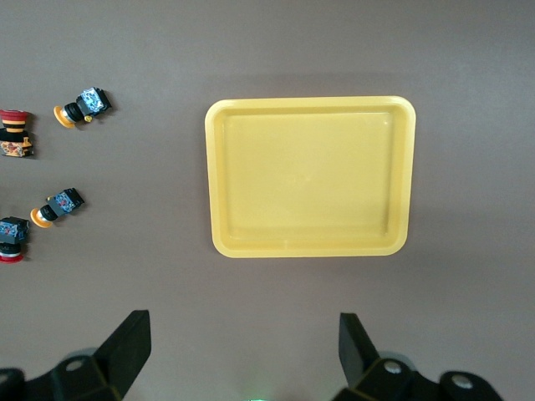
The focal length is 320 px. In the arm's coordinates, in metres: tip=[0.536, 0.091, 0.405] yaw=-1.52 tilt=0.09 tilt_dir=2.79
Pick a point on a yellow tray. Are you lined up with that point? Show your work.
Yellow tray: pixel (309, 173)
Spot straight below the gripper: (269, 190)
Offset right in the picture ~ 0.069 m
Offset up in the picture ~ 0.029 m
Picture right, in the arm's axes = (cos(yaw), sin(yaw)) = (cos(-1.52), sin(-1.52)) = (0.051, -0.999)
Picture up, in the arm's axes = (-sin(yaw), cos(yaw)) = (0.999, 0.051)
Move = offset right * picture right + offset up * picture up = 0.069 * (0.051, -0.999) + 0.029 * (0.999, 0.051) = (0.032, -0.067) m
New position = tip + move = (0.536, 0.091) + (0.032, -0.067) = (0.568, 0.024) m
Distance to move = sqrt(0.032**2 + (-0.067)**2) = 0.074 m
Lined up (within 0.02 m)? 0.074 >= 0.02, so no
